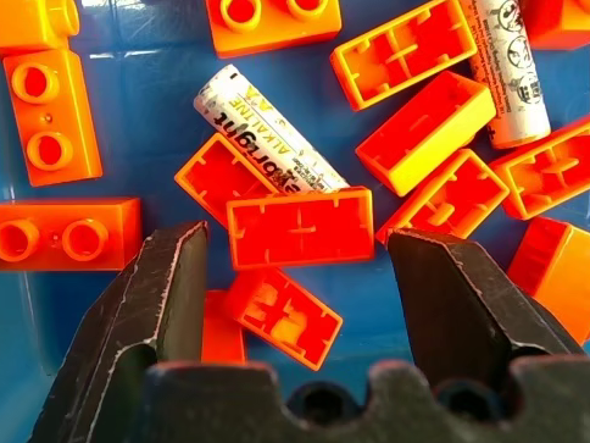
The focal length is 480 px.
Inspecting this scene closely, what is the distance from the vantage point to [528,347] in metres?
0.067

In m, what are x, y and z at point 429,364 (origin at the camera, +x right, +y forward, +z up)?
(0.029, 0.105, -0.031)

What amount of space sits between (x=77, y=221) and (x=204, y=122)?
44mm

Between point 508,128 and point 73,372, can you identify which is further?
point 508,128

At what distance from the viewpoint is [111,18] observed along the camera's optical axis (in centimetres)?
12.3

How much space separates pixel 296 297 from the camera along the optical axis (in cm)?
13.1

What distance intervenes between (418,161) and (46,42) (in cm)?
9.4

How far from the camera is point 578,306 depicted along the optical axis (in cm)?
13.4

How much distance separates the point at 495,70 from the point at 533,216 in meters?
0.045

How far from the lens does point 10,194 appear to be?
0.121 meters

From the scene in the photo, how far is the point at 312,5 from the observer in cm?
11.9

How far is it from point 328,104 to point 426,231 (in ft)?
0.145

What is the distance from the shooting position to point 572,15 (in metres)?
0.121

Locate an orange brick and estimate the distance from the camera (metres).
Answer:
(299,230), 0.116 metres

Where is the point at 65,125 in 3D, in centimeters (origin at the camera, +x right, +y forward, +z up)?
(-5.7, 11.6, 2.4)

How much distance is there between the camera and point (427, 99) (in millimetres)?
130

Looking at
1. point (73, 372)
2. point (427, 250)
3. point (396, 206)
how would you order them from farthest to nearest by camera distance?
point (396, 206)
point (427, 250)
point (73, 372)
